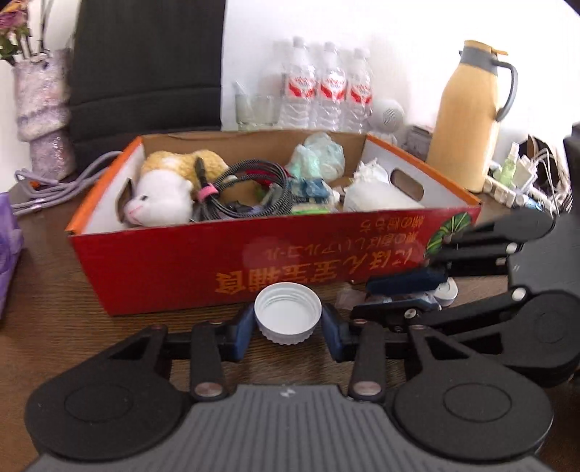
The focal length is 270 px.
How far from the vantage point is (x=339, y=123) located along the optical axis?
504 millimetres

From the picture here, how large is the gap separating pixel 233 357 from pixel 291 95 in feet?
1.520

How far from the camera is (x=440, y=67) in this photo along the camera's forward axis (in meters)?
0.503

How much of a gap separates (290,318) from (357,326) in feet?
0.177

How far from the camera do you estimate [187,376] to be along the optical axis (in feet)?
0.438

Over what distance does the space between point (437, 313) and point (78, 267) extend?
11.02 inches

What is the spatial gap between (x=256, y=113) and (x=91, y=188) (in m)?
0.307

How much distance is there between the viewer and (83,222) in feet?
0.435

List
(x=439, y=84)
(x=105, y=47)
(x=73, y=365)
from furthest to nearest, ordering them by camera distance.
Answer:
(x=439, y=84), (x=105, y=47), (x=73, y=365)

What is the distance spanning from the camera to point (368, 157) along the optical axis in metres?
0.380

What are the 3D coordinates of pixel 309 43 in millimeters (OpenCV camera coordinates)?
(38, -370, 404)

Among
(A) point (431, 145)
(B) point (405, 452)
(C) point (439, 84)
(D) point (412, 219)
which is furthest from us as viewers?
(C) point (439, 84)

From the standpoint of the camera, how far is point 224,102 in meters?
0.454

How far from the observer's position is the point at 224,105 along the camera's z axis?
45.7cm

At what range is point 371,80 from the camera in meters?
0.491

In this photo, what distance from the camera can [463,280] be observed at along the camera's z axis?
22.7 cm

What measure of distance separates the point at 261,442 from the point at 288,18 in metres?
0.576

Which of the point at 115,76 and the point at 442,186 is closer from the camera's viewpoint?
the point at 442,186

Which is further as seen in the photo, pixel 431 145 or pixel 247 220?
pixel 431 145

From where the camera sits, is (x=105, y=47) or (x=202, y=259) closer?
(x=202, y=259)

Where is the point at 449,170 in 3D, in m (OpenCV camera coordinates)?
(0.315, -0.143, 0.452)

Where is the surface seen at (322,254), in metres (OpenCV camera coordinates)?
(0.022, 0.007, 0.176)
